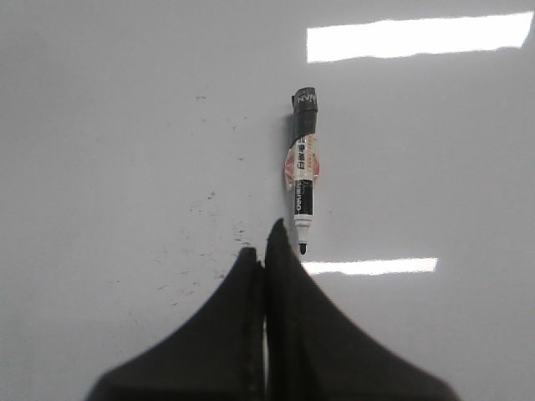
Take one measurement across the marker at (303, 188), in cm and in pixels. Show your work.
Actual size ≈ 13.6 cm
Edge pixels: (302, 89), (304, 253)
Size in the image = √((304 − 302)² + (253 − 89)²) = 164 px
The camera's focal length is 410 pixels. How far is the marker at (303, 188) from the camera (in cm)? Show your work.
Depth = focal length × actual size ÷ size in the image = 410 × 13.6 ÷ 164 = 34.0 cm
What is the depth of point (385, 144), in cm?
36.0
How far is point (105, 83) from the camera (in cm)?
37.8
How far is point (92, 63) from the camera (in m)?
0.383
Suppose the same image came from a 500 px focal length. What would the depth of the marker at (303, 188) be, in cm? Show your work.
Depth = focal length × actual size ÷ size in the image = 500 × 13.6 ÷ 164 = 41.5 cm
